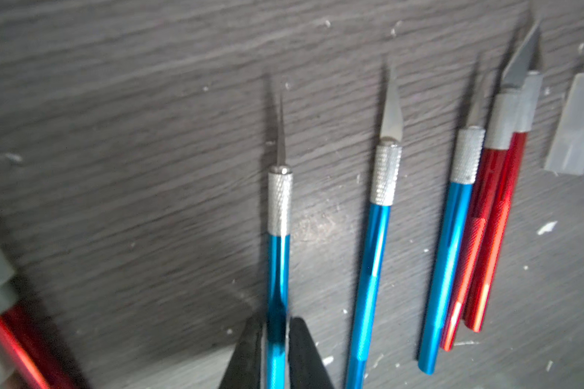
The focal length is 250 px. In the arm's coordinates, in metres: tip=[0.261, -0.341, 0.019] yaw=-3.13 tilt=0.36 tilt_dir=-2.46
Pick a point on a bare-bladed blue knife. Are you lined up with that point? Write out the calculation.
Bare-bladed blue knife: pixel (279, 250)
Going straight down, the gripper lands at: (270, 334)
Offset right in the image ≈ 0.002 m
Offset up in the image ≈ 0.034 m
Image right, in the arm's axes = (cos(yaw), sin(yaw)) = (cos(-3.13), sin(-3.13)) = (-1.000, -0.012)
Image up, in the arm's axes = (-sin(yaw), cos(yaw)) = (0.012, -1.000)
Move = offset right × image right + offset up × image up = 0.002 × (-1.000, -0.012) + 0.034 × (0.012, -1.000) = (-0.002, -0.034) m
Goal = tip + move = (0.261, -0.341) + (-0.002, -0.034) = (0.259, -0.375) m
Distance to move = √((-0.002)² + (-0.034)²) = 0.034 m
Lined up (within 0.02 m)? 0.034 ≥ 0.02, so no
